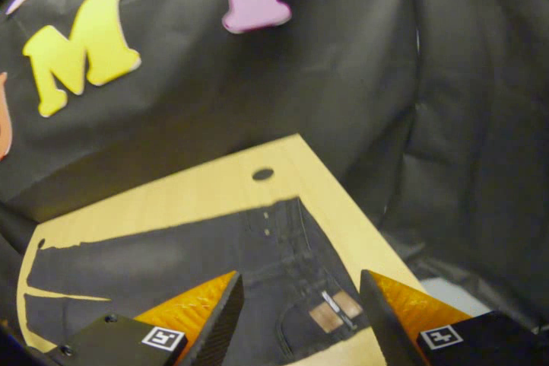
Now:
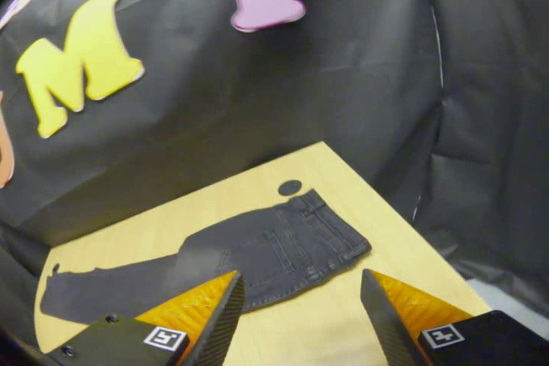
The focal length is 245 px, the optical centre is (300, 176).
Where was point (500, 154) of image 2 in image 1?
[468, 159]
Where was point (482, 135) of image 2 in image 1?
[452, 139]
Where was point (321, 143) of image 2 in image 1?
[297, 137]
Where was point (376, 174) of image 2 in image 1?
[345, 170]
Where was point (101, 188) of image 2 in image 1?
[93, 166]
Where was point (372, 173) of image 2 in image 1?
[342, 169]
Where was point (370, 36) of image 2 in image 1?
[351, 41]
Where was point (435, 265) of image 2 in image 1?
[378, 248]
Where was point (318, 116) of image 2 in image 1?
[296, 112]
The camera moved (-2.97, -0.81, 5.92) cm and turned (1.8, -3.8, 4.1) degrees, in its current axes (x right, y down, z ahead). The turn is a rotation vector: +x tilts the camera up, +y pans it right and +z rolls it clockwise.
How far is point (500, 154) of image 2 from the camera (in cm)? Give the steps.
In image 1: (468, 159)
Lens distortion: too large to triangulate
Depth ≈ 55.6 cm
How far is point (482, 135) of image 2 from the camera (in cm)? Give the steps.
In image 1: (452, 139)
Lens distortion: too large to triangulate
Depth ≈ 58.0 cm
